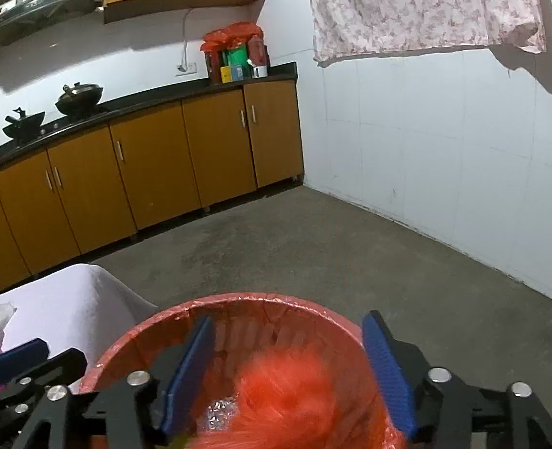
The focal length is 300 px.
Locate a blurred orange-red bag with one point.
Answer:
[271, 431]

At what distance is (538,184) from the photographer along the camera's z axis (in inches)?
28.29

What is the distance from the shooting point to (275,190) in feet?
6.698

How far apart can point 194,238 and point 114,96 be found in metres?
1.179

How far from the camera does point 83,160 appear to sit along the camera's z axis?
1301 millimetres

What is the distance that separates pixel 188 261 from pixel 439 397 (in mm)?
1401

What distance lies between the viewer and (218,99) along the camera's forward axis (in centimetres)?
156.8

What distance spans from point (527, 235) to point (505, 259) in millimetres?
148

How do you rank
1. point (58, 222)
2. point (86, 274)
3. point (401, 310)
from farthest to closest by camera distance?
point (58, 222), point (401, 310), point (86, 274)

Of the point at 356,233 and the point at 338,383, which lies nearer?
the point at 338,383

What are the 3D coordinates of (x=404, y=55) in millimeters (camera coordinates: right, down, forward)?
(530, -727, 1034)

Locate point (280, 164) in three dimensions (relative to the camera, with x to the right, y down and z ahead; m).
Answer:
(0.025, -0.388, 1.917)

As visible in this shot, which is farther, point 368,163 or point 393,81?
point 368,163

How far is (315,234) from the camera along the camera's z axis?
144.7 cm

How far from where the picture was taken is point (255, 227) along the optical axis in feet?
5.222

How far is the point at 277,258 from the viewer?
1.302 metres

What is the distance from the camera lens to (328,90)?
1.531 m

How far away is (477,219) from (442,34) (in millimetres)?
754
